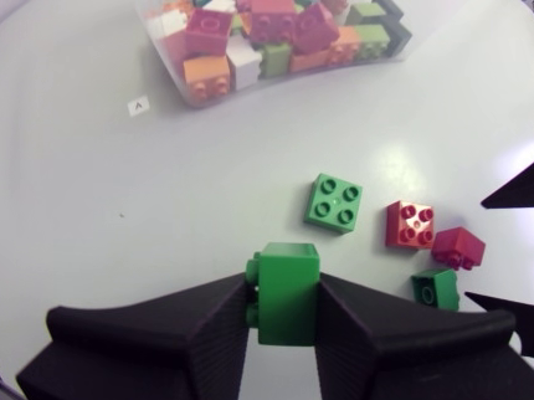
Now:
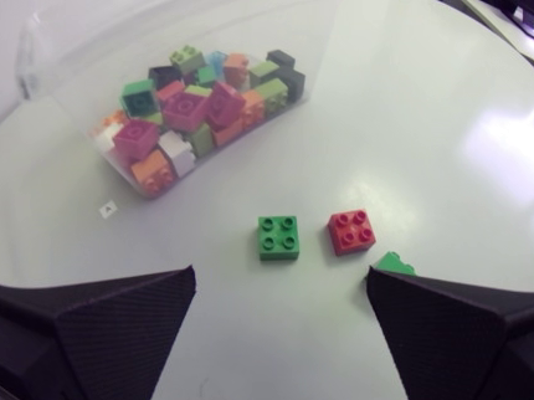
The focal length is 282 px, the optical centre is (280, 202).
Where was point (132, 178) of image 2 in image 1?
[179, 76]
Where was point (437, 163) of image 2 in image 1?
hidden
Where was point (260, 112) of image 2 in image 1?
[351, 53]
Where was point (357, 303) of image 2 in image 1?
hidden
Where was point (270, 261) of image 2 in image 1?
[313, 226]
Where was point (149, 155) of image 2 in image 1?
[212, 56]
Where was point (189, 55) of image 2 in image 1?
out of view
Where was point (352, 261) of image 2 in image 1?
[398, 257]
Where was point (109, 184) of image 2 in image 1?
[149, 76]
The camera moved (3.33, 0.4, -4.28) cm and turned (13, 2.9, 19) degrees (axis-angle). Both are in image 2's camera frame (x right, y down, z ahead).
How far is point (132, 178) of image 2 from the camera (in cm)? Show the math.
Match in image 1: (179, 76)
Lens distortion: too large to triangulate
Estimated depth ≈ 21.8 cm
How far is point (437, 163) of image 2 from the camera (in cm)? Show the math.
Match in image 1: hidden, so can't triangulate
Estimated depth ≈ 28.9 cm
